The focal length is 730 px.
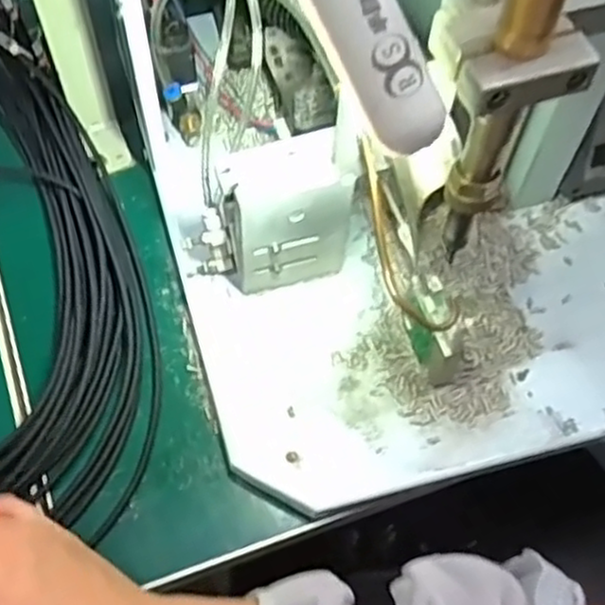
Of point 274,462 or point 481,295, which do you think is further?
point 481,295

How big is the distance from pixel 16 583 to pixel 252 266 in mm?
208

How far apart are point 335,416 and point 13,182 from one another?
10.73 inches

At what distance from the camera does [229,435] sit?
0.389 metres

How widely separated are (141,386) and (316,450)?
0.353 feet

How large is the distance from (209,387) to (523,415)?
169mm

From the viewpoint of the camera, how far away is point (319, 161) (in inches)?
14.44

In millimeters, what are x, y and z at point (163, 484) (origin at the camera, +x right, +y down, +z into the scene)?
(-75, 97, 384)

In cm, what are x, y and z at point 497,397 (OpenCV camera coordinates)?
(10.3, 5.1, 40.4)

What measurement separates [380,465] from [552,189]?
0.674 ft

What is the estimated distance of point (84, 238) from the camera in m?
0.449

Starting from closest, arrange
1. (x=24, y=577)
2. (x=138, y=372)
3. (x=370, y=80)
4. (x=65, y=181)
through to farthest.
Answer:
(x=370, y=80), (x=24, y=577), (x=138, y=372), (x=65, y=181)

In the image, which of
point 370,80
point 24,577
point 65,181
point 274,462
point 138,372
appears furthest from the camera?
point 65,181

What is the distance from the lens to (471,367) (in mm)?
410

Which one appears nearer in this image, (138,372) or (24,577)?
(24,577)

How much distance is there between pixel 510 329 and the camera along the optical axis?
0.427 metres

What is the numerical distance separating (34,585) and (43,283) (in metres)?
0.224

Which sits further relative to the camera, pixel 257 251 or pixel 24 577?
pixel 257 251

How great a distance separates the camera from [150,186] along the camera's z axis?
0.485m

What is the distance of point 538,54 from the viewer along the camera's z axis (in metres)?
0.243

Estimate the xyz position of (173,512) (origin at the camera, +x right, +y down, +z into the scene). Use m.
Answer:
(-0.068, 0.110, 0.376)

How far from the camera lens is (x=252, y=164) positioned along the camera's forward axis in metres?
0.365

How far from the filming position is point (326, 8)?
218 millimetres
